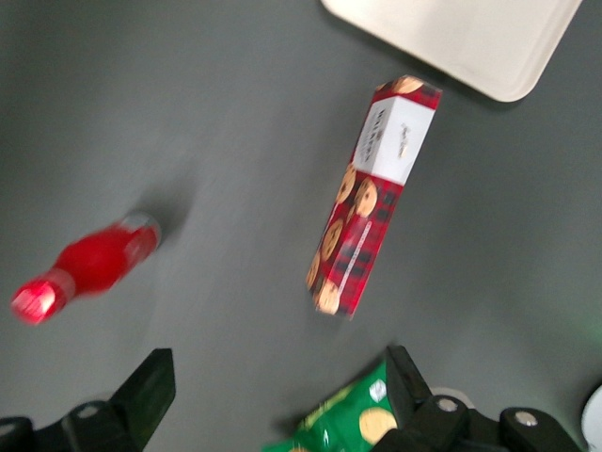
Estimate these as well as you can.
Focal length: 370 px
can see the counter: true
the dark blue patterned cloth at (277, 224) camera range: not visible
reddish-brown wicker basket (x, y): no reddish-brown wicker basket in view
camera depth of the green bag at (344, 421): 17.4in
